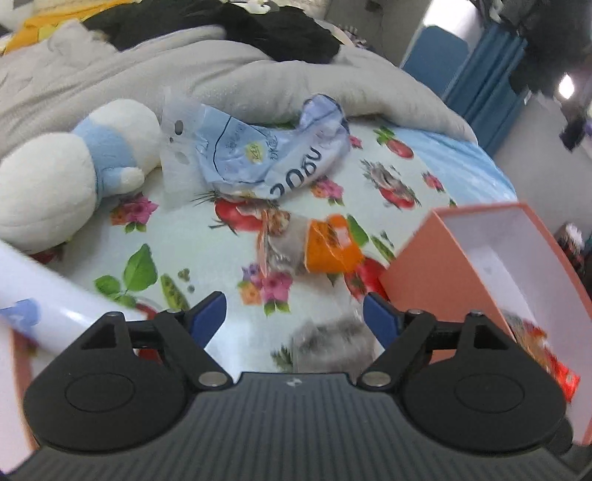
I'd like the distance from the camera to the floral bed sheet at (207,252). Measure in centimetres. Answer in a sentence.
Measured from the camera, the floral bed sheet at (207,252) is 27.1 cm away.
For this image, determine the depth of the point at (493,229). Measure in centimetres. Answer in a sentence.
Relative to the camera, the point at (493,229) sits at a depth of 36.1 cm.
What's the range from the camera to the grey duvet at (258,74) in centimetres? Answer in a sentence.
In camera coordinates, the grey duvet at (258,74) has a depth of 40.3 cm.
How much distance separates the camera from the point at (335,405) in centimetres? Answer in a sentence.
From the viewpoint of this photo, the point at (335,405) is 4.9 cm away.
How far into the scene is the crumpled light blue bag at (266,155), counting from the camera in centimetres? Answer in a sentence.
The depth of the crumpled light blue bag at (266,155) is 34.6 cm.
